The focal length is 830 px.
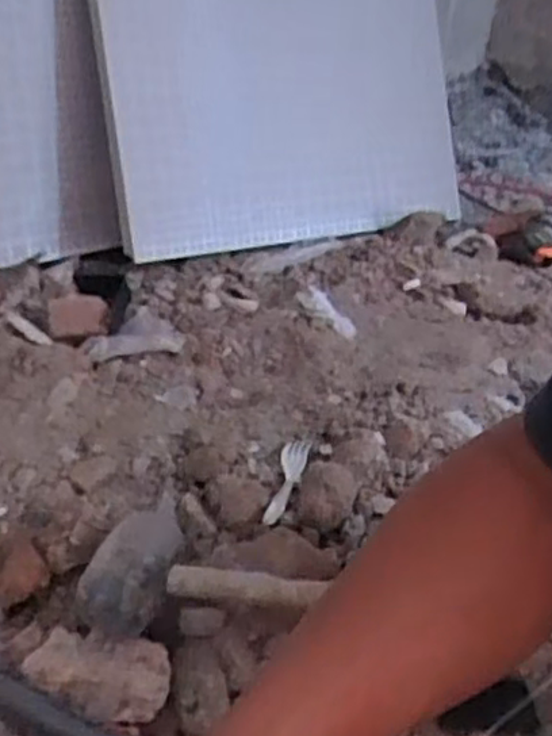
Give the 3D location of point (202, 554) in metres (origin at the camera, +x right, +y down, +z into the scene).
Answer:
(-0.061, 0.151, 0.687)

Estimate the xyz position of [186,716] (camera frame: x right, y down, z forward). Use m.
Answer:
(-0.060, 0.229, 0.566)

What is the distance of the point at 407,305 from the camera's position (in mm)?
1007

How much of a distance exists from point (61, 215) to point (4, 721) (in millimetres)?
633

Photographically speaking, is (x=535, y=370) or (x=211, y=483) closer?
(x=211, y=483)

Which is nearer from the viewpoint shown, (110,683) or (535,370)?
(110,683)

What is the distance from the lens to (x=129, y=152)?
3.114ft

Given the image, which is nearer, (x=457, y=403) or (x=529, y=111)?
(x=457, y=403)

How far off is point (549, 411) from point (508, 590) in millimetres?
75

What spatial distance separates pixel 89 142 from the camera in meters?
1.039

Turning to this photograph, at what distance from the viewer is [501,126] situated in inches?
60.48

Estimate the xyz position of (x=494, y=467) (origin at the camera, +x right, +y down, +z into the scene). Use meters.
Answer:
(0.095, 0.042, 0.368)

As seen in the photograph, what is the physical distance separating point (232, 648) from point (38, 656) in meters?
0.139

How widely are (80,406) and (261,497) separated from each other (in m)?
0.221

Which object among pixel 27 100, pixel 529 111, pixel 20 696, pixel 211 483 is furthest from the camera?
pixel 529 111

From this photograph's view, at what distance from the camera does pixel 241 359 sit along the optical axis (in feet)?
3.003

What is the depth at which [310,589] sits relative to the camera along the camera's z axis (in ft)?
2.000

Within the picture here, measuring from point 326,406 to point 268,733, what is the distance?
53.3cm

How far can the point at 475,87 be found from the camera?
5.225ft

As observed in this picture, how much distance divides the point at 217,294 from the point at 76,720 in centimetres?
53.7

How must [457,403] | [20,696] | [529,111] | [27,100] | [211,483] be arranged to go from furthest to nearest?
[529,111], [27,100], [457,403], [211,483], [20,696]

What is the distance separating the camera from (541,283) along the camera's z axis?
110.9 cm

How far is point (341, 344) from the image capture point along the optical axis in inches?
36.81
